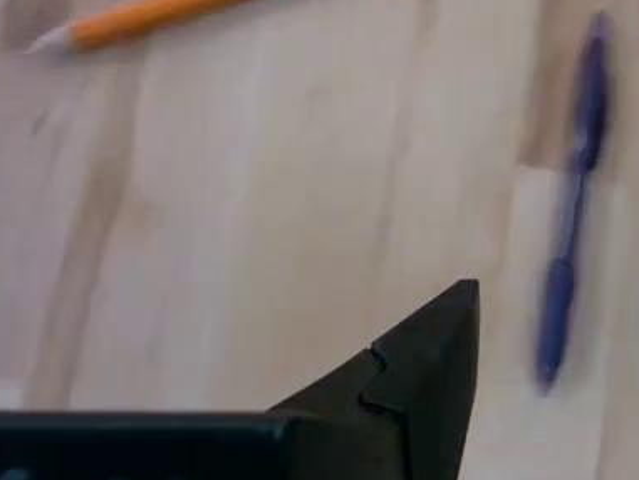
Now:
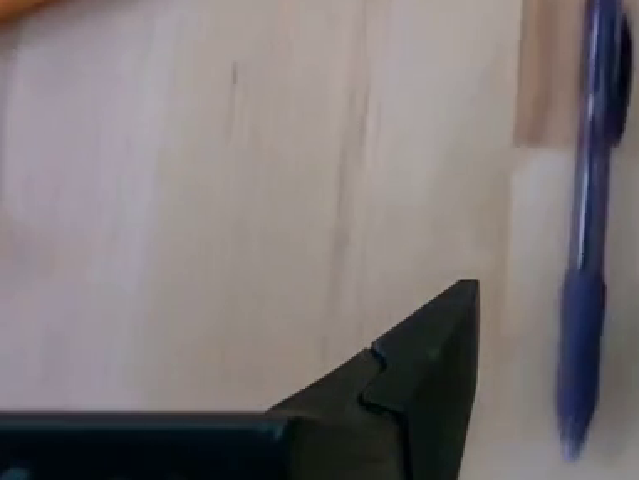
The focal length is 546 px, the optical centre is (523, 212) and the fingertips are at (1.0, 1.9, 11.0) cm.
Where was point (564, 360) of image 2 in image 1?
[543, 328]
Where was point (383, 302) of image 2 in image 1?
[415, 279]
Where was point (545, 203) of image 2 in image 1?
[538, 212]
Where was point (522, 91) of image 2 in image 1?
[526, 125]
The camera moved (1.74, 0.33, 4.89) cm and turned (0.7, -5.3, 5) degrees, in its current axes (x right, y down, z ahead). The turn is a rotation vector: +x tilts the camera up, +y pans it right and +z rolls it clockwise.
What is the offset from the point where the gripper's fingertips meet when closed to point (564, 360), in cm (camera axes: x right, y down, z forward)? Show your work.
Same point in image 1: (543, 328)
Lens distortion: small
Without the rotation = (543, 328) rotated by (-0.7, 5.3, -5) degrees = (604, 332)
Parallax in x = 604 − 564 = 40 px
Pixels from centre = 604 − 523 = 81 px
Depth = (focal length × move right − pixels from centre × move ahead) ÷ parallax = (546 × 1.74 − 81 × 4.89) ÷ 40 = (950.04 − 396.09) ÷ 40 = 553.95 ÷ 40 = 13.8 cm
Right of the camera = (x − centre x) × depth ÷ focal length = (564 − 523) × 13.8 ÷ 546 = 1.0 cm
Down from the camera = (y − centre y) × depth ÷ focal length = (360 − 212) × 13.8 ÷ 546 = 3.7 cm
From the fingertips = (right, down, depth) − fingertips = (1.0, 3.7, 13.8) − (1.0, 1.9, 11.0) = (0.0, 1.8, 2.8) cm
Between the fingers? no
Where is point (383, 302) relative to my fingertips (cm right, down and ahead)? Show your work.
Same point in image 1: (415, 279)
Lens distortion: small
Without the rotation = (415, 279) rotated by (-0.7, 5.3, -5) degrees = (473, 292)
Parallax in x = 473 − 383 = 90 px
Pixels from centre = 473 − 523 = -50 px
Depth = (focal length × move right − pixels from centre × move ahead) ÷ parallax = (546 × 1.74 − (-50) × 4.89) ÷ 90 = (950.04 − (-244.5)) ÷ 90 = 1194.54 ÷ 90 = 13.3 cm
Right of the camera = (x − centre x) × depth ÷ focal length = (383 − 523) × 13.3 ÷ 546 = -3.4 cm
Down from the camera = (y − centre y) × depth ÷ focal length = (302 − 212) × 13.3 ÷ 546 = 2.2 cm
From the fingertips = (right, down, depth) − fingertips = (-3.4, 2.2, 13.3) − (1.0, 1.9, 11.0) = (-4.4, 0.3, 2.3) cm
Between the fingers? no
